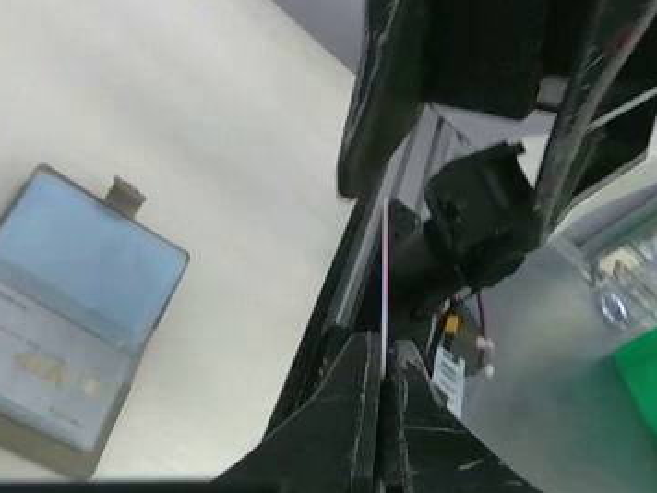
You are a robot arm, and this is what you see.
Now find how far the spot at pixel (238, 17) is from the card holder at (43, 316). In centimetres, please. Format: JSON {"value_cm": 40.3}
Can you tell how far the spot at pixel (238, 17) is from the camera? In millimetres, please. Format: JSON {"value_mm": 692}
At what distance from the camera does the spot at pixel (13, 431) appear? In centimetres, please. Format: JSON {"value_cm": 34.8}
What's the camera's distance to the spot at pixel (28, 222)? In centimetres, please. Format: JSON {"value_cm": 40.8}
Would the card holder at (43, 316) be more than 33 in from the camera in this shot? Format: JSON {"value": false}
